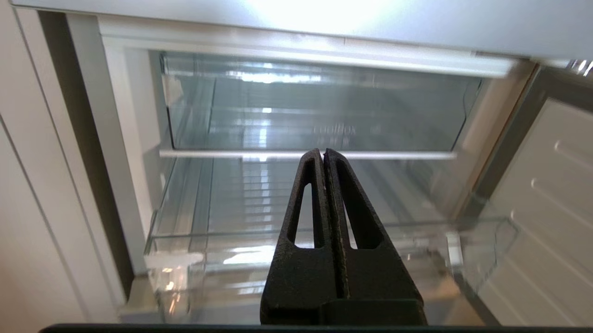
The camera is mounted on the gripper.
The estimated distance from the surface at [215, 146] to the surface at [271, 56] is 14.5 cm.
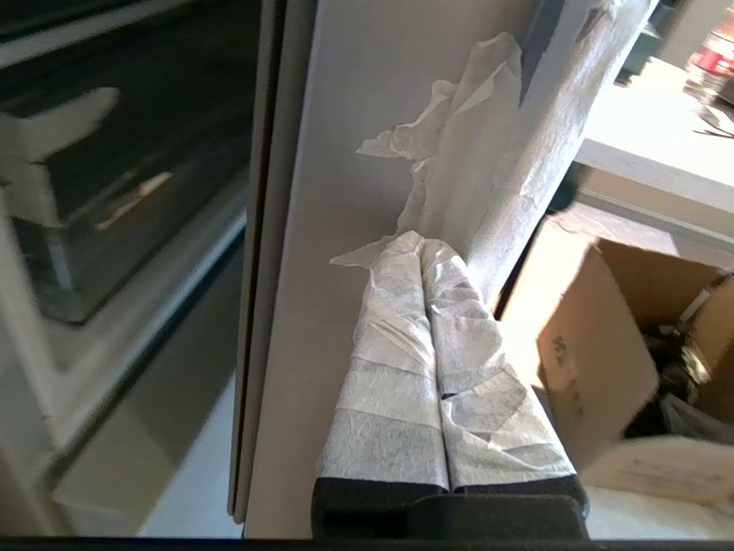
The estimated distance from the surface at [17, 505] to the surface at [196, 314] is 17.7 cm.
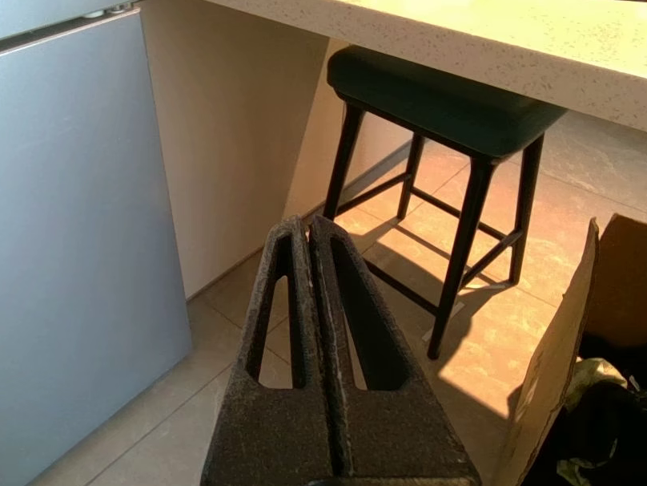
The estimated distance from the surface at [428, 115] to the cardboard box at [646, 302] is 57.5 cm.
